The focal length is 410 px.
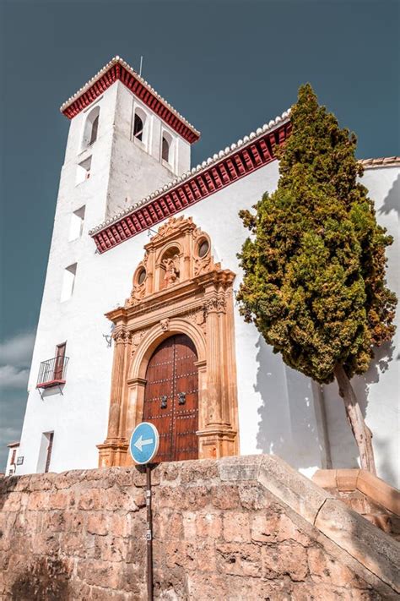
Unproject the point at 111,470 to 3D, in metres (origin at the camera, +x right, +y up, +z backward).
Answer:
(-0.83, -1.60, -3.91)

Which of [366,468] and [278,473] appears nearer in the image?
[278,473]

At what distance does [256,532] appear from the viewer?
284 cm

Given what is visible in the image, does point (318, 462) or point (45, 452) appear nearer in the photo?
point (318, 462)

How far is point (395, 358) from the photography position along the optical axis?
19.0 feet

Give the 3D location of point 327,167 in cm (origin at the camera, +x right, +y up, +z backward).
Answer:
(181, 188, -586)

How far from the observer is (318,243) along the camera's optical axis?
5273mm

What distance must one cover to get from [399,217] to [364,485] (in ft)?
13.6

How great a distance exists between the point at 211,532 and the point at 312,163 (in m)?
4.91

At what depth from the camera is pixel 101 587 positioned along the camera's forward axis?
3598 mm

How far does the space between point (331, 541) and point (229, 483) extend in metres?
0.81

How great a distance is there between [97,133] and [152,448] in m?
13.0

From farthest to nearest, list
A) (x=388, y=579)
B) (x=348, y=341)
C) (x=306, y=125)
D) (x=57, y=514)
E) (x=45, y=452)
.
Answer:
(x=45, y=452) > (x=306, y=125) > (x=348, y=341) > (x=57, y=514) > (x=388, y=579)

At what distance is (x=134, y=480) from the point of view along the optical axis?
3.68m

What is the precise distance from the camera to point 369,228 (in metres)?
5.46

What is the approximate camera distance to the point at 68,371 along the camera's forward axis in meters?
10.2

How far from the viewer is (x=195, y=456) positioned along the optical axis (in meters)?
7.18

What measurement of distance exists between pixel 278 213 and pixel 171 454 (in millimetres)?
4710

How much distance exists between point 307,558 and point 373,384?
12.5 ft

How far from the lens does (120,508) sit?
3.70m

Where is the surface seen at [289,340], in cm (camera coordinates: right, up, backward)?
(114, -51, -529)

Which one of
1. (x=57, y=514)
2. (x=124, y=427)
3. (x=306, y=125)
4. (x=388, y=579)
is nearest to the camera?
(x=388, y=579)

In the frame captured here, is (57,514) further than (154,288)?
No
